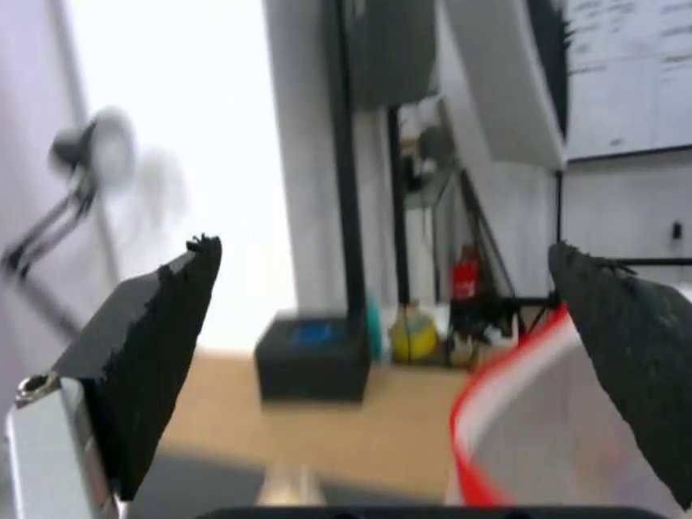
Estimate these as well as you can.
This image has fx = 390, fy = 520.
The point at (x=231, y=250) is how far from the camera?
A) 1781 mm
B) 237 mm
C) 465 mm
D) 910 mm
D) 910 mm
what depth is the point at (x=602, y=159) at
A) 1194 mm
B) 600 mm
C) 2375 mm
C) 2375 mm
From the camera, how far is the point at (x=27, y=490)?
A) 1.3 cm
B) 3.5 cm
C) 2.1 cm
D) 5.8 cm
D) 5.8 cm
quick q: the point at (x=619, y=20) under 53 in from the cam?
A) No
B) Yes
A) No
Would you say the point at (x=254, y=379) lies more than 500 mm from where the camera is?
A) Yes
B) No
A) Yes
